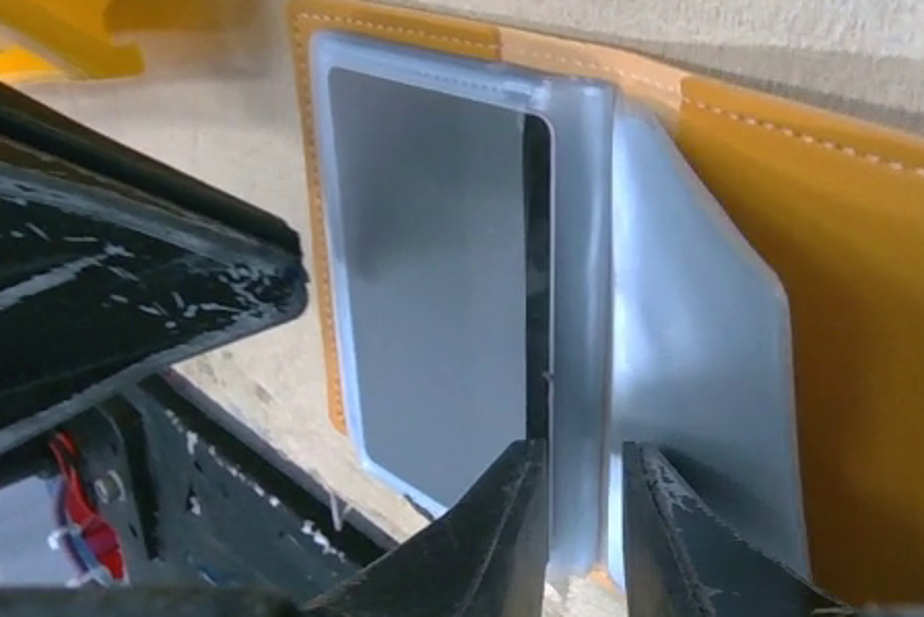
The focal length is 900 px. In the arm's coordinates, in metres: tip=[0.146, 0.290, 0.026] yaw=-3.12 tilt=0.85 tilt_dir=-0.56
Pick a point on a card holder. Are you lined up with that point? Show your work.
Card holder: at (918, 339)
Spot straight below the gripper: (603, 455)
Offset right in the image ≈ 0.048 m
Offset up in the image ≈ 0.033 m
Image right, in the arm's axes = (cos(yaw), sin(yaw)) = (cos(-3.12), sin(-3.12)) = (-1.000, -0.022)
Image up, in the arm's axes = (-sin(yaw), cos(yaw)) = (0.022, -1.000)
Move = offset right × image right + offset up × image up = 0.048 × (-1.000, -0.022) + 0.033 × (0.022, -1.000) = (-0.047, -0.034) m
New position = tip + move = (0.146, 0.290) + (-0.047, -0.034) = (0.099, 0.256) m
Length of the move = √((-0.047)² + (-0.034)²) = 0.058 m
Lined up (within 0.02 m)? 0.058 ≥ 0.02, so no
